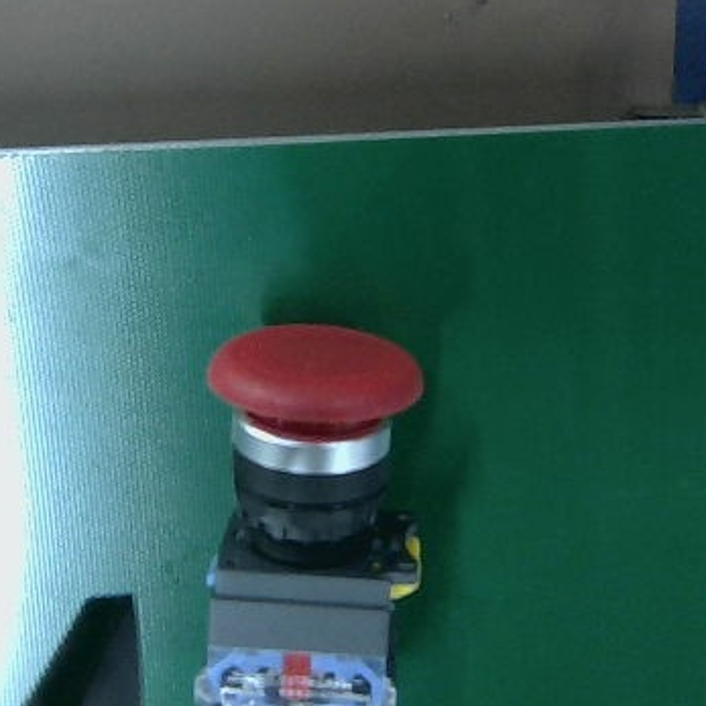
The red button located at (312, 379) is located 1.7 inches from the end effector's fingertips.
